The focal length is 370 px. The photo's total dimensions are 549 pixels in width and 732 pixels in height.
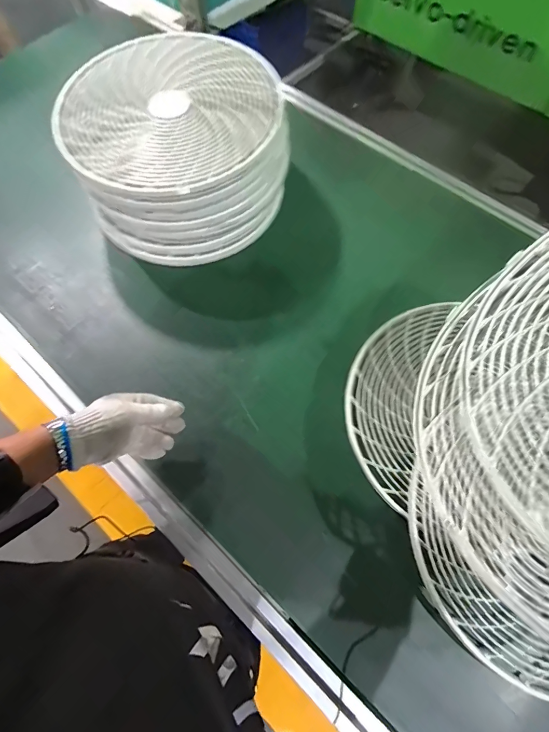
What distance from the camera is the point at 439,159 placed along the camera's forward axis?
2083 millimetres

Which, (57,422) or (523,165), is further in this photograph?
(523,165)

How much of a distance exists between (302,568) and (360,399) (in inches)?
10.60

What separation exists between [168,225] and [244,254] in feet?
0.536

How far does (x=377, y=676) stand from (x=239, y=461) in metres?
0.328

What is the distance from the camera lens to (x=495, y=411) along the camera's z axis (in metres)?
0.374

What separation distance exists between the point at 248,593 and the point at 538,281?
0.527 metres

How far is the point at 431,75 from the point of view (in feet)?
6.196

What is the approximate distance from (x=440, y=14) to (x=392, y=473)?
1.488 m

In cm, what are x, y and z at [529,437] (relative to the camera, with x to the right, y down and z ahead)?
(23.8, 6.7, 35.1)

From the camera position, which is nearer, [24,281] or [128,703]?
[128,703]

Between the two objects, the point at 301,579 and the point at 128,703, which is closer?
the point at 128,703

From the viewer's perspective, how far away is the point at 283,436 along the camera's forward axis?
2.017ft

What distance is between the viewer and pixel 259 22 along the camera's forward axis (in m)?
2.211

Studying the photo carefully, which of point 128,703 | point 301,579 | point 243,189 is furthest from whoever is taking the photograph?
point 243,189

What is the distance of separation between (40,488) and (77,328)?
362 millimetres

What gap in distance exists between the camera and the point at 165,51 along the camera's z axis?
0.718 metres

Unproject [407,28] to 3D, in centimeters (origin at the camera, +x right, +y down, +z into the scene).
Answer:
(46.5, -118.4, 131.5)

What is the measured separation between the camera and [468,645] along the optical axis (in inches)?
18.88

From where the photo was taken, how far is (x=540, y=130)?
174.3cm

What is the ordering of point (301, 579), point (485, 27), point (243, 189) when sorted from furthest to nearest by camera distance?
point (485, 27), point (243, 189), point (301, 579)

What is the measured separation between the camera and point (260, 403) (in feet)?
2.103

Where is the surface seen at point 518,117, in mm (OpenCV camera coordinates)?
(1159, -1181, 1780)
